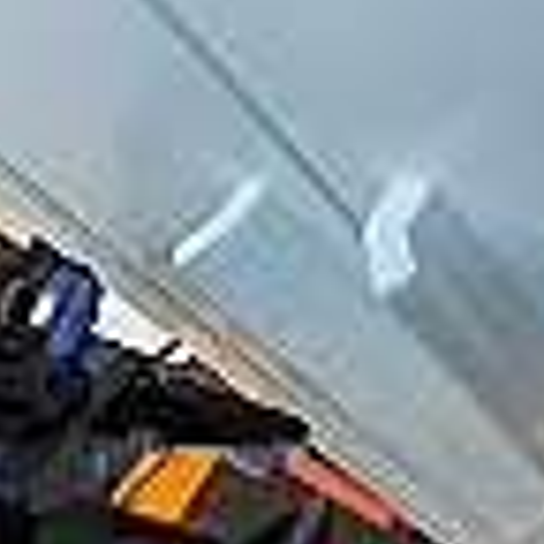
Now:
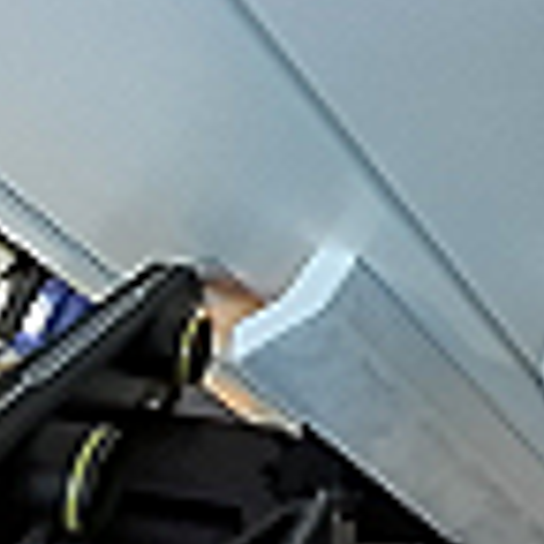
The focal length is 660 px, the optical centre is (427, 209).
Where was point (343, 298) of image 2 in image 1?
[254, 218]
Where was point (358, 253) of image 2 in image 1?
[267, 185]
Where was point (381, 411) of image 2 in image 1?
[292, 303]
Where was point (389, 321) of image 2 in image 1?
[292, 234]
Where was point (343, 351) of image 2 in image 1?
[260, 255]
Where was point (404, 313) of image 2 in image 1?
[303, 229]
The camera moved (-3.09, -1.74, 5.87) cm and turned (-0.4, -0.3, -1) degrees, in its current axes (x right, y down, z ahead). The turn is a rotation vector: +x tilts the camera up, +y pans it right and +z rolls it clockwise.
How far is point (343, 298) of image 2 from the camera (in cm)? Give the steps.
Match in image 1: (254, 218)
Lens distortion: small
Corrected for the turn = (254, 218) rotated by (0.4, 0.3, 1) degrees = (258, 210)
Shift in y = 210 - 298 = -88 px
Pixels from centre = 210 - 209 = 1 px
Depth = (focal length * move down - pixels from centre * move ahead) / shift = (660 * (-1.74) - 1 * 5.87) / (-88) = (-1148.4 - 5.87) / (-88) = -1154.27 / (-88) = 13.1 cm
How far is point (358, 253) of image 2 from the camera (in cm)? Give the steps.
Match in image 1: (267, 185)
Lens distortion: small
Corrected for the turn = (267, 185) rotated by (0.4, 0.3, 1) degrees = (271, 178)
Shift in x = 271 - 358 = -87 px
Pixels from centre = 271 - 427 = -156 px
Depth = (focal length * move right - pixels from centre * move ahead) / shift = (660 * (-3.09) - (-156) * 5.87) / (-87) = (-2039.4 - (-915.72)) / (-87) = -1123.68 / (-87) = 12.9 cm
